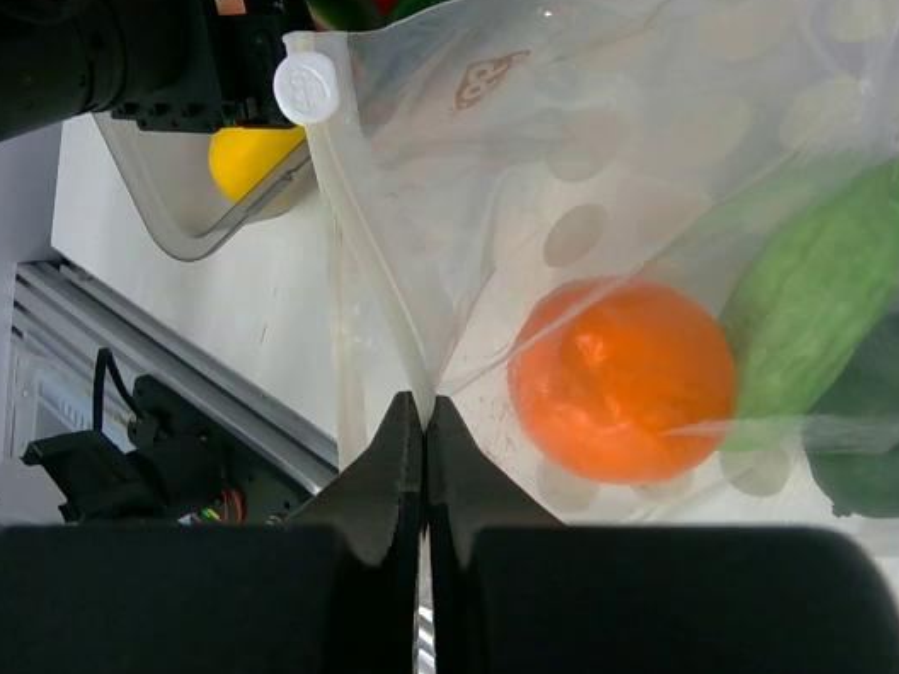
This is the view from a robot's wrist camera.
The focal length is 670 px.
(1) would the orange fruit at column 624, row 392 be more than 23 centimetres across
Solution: no
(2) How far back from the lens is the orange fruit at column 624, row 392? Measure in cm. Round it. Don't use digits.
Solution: twenty-five centimetres
